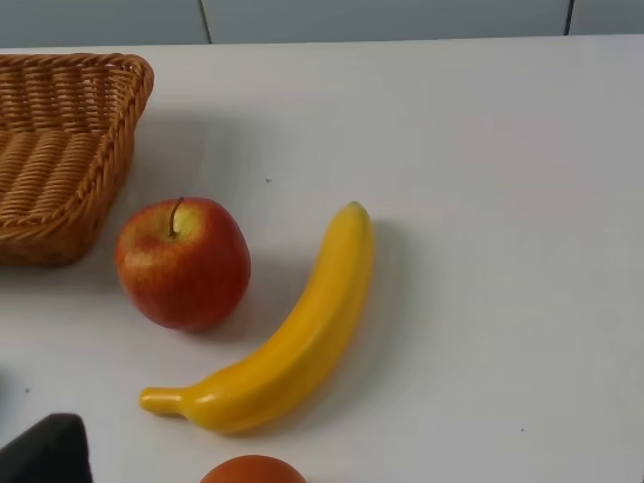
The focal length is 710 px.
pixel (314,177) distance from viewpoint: 53.8 cm
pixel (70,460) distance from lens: 11.0 cm
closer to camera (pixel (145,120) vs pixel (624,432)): pixel (624,432)
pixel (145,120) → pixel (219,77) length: 8.0 cm
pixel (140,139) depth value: 59.0 cm
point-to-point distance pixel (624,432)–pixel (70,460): 34.4 cm
